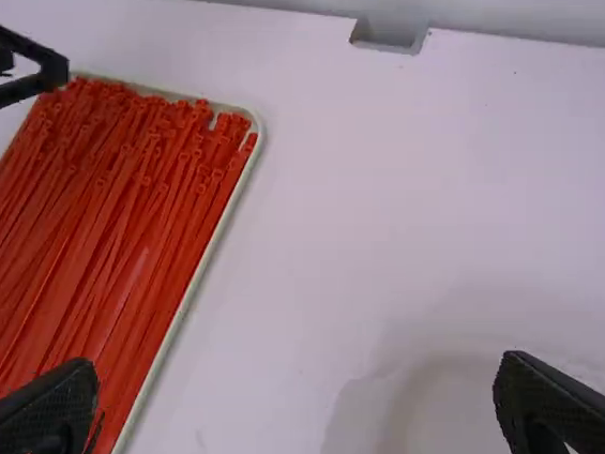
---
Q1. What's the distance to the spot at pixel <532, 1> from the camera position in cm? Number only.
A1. 33

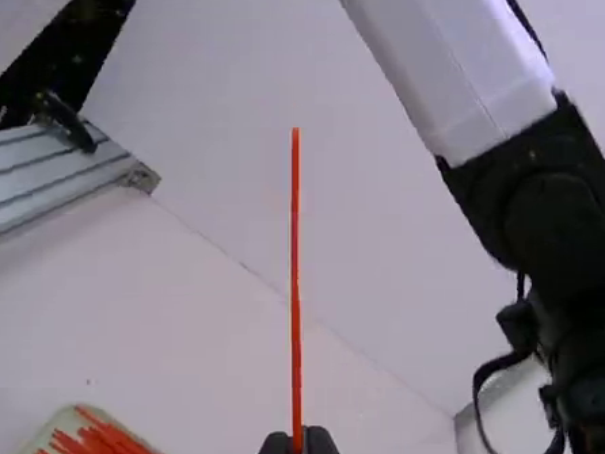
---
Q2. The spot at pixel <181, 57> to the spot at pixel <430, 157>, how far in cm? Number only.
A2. 37

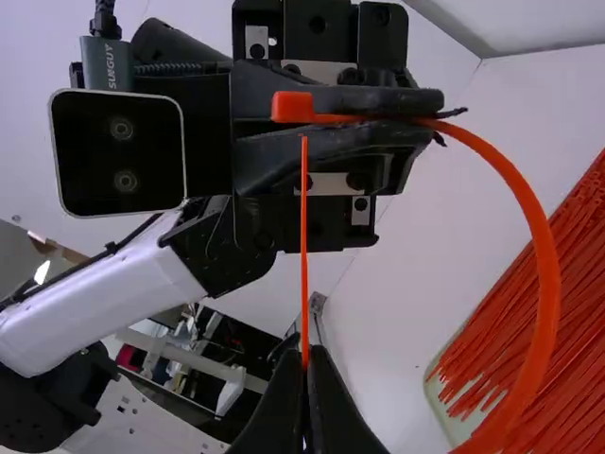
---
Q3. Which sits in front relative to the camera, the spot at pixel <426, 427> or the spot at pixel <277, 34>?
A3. spot at pixel <277, 34>

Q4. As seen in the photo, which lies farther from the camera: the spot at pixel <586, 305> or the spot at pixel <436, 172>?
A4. spot at pixel <436, 172>

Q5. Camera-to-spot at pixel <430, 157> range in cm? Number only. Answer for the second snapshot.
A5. 74

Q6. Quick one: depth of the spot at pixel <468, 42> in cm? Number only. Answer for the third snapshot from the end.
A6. 35

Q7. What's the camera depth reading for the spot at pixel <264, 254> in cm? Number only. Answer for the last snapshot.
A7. 15

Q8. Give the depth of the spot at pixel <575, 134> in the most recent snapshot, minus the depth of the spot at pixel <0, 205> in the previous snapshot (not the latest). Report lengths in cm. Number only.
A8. -9

